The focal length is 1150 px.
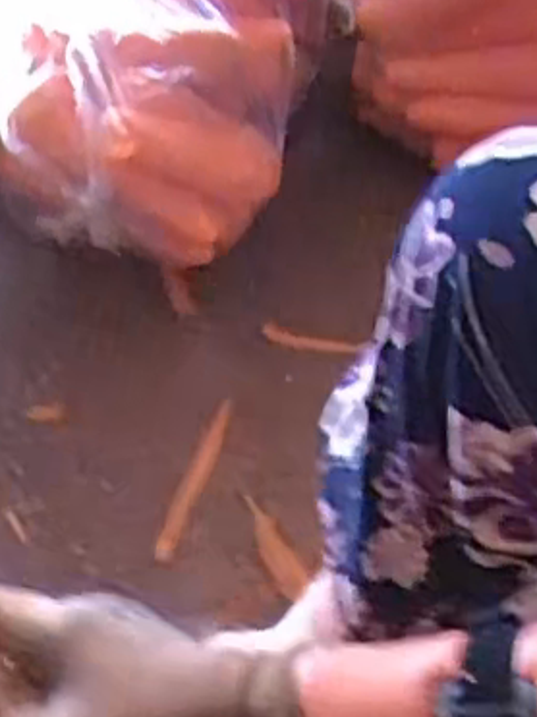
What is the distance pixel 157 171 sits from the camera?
2.858 feet

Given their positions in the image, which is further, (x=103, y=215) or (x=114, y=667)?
(x=103, y=215)

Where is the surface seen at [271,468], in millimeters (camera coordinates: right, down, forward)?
(2, 83, 889)

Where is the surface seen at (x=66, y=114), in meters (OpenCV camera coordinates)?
(-0.151, -0.181, 0.848)

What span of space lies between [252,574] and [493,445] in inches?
16.29

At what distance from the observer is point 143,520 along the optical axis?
879 millimetres

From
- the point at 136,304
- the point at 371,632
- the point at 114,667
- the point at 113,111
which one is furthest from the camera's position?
the point at 136,304

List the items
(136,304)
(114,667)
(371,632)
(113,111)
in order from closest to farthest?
(114,667) → (371,632) → (113,111) → (136,304)

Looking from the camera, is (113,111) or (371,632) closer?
(371,632)

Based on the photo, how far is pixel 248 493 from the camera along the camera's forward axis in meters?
0.88

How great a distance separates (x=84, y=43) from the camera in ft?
2.72

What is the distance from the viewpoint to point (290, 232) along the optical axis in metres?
0.96

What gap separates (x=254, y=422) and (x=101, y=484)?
127mm

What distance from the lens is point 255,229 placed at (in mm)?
948

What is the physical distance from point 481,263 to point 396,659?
147mm

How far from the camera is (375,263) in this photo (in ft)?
3.21

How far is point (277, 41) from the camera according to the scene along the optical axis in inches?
36.11

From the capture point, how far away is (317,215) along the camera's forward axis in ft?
3.14

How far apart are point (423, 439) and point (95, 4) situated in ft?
1.84

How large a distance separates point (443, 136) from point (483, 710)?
0.63 m

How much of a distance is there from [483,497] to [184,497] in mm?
447

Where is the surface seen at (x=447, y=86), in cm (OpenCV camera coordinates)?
(14.5, -22.0, 91.3)

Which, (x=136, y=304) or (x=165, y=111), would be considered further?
(x=136, y=304)
